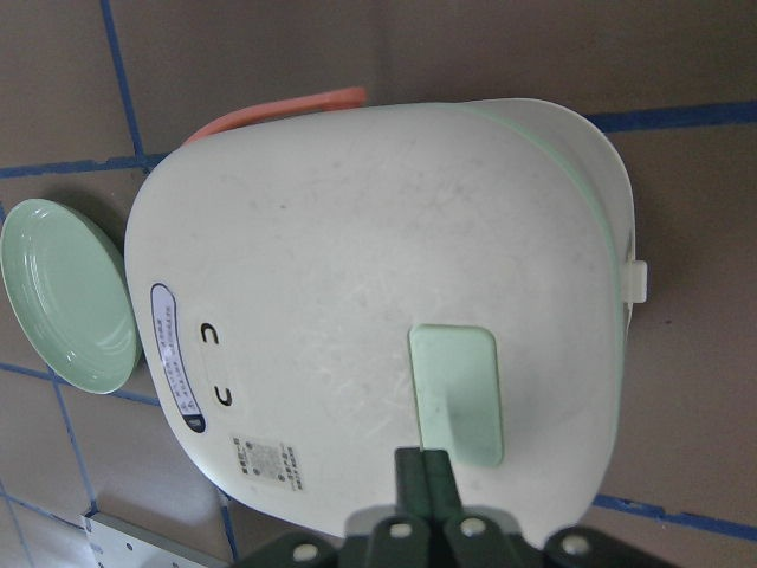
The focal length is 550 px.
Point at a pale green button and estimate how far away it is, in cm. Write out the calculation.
Location: (455, 378)
Edge pixels: (417, 398), (498, 392)
Apparent size = sqrt((498 - 417)^2 + (398 - 392)^2) = 81 px
Real size ≈ 2.5 cm
Depth = focal length * real size / apparent size = 550 * 2.5 / 81 = 17.0 cm
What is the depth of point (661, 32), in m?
0.259
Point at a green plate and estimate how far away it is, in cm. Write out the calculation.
Location: (64, 278)
Edge pixels: (49, 201), (88, 390)
Apparent size = sqrt((88 - 49)^2 + (390 - 201)^2) = 193 px
Real size ≈ 19.7 cm
Depth = focal length * real size / apparent size = 550 * 19.7 / 193 = 56.1 cm
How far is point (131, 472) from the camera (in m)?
0.620
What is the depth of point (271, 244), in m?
0.172
